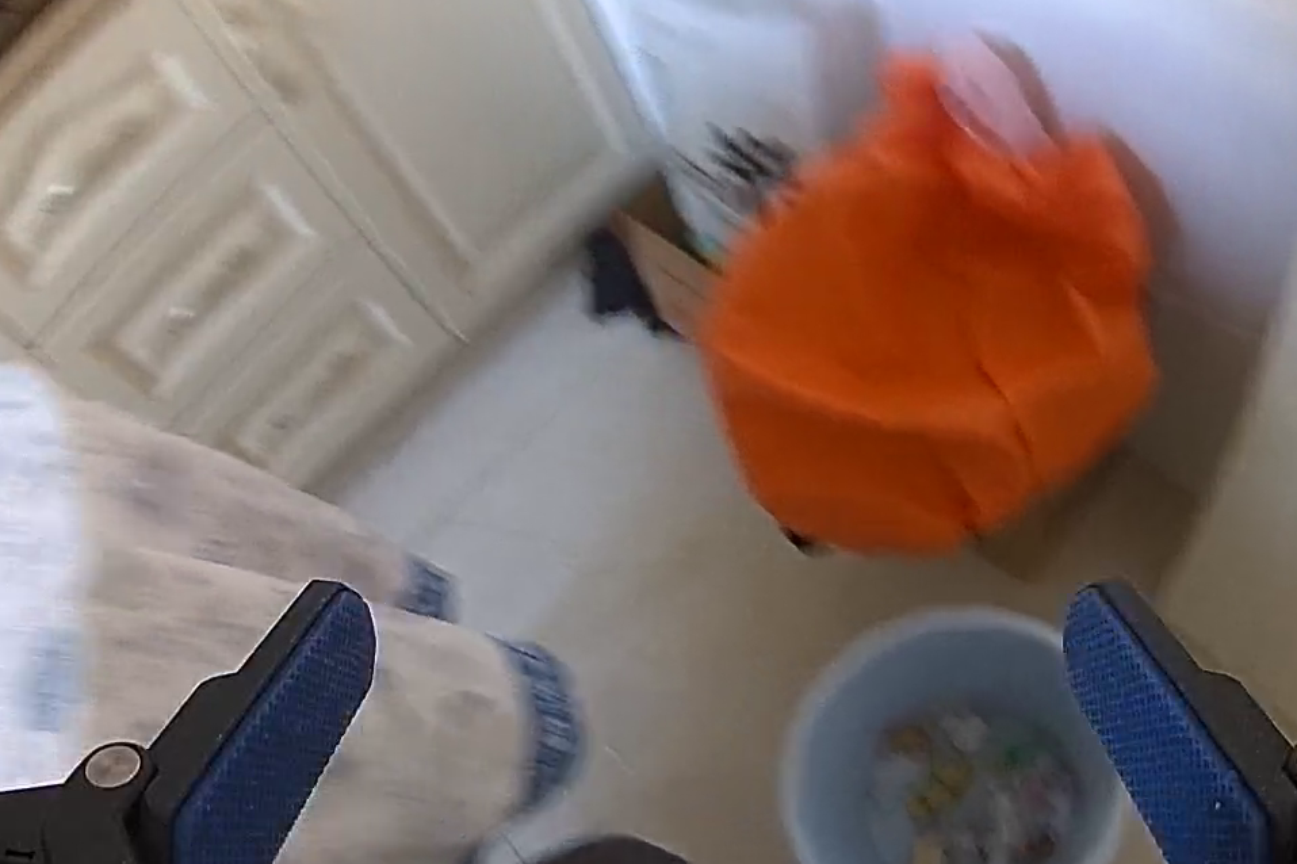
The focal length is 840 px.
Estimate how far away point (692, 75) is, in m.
0.708
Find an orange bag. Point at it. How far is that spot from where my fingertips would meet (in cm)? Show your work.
Where the fingertips would meet: pixel (716, 575), depth: about 12.9 cm
Orange bag: pixel (922, 339), depth: about 59.4 cm
Forward = object depth - fingertip depth = 59.4 - 12.9 = 46.5 cm
Right of the fingertips: about 15.3 cm
Down from the fingertips: about -4.1 cm
Distance = sqrt(forward^2 + right^2 + down^2) = sqrt(46.5^2 + 15.3^2 + (-4.1)^2) = 49.1 cm
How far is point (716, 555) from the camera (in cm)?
92.7
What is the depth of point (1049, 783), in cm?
63.6
